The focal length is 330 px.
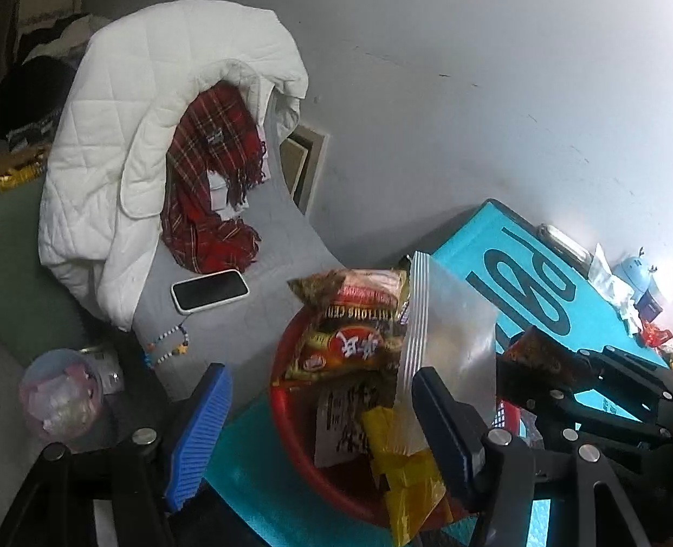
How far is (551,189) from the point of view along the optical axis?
0.573 meters

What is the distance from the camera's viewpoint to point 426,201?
770 mm

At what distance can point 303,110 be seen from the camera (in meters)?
0.852

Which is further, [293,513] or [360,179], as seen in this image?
[360,179]

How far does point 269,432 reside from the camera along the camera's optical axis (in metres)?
0.203

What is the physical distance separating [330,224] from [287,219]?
0.209 meters

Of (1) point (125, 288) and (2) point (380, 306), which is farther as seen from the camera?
(1) point (125, 288)

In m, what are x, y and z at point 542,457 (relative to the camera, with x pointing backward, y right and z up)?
(-0.067, 0.057, -0.049)

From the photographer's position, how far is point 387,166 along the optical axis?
78.9cm

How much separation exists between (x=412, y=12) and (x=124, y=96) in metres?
0.611

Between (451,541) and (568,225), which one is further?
(568,225)

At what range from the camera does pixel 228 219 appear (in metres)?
0.717

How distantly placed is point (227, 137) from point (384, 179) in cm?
39.5

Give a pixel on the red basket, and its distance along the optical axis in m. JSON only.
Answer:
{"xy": [285, 405], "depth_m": 0.165}

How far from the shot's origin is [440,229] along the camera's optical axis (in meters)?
0.778

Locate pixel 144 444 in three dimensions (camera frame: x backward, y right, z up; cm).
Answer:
(-6.6, -4.8, -4.3)

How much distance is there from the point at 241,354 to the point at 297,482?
0.412 meters

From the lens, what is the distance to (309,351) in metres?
0.162
